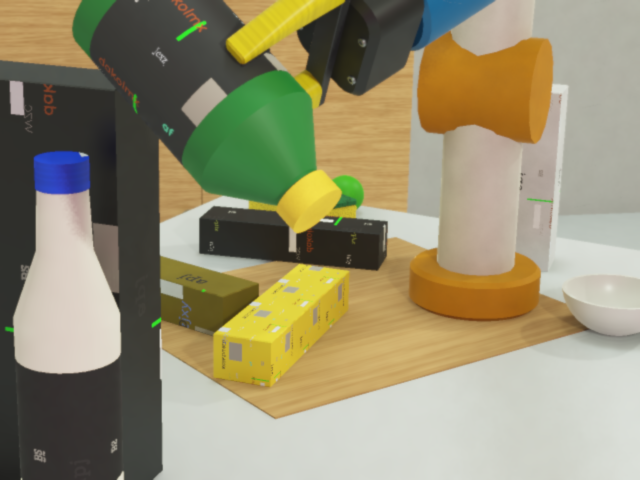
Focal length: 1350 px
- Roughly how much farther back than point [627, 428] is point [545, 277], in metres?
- 0.32 meters.
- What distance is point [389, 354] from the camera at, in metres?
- 1.09 meters.
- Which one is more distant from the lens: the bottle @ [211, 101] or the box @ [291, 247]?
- The box.
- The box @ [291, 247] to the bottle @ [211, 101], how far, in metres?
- 0.68 meters.
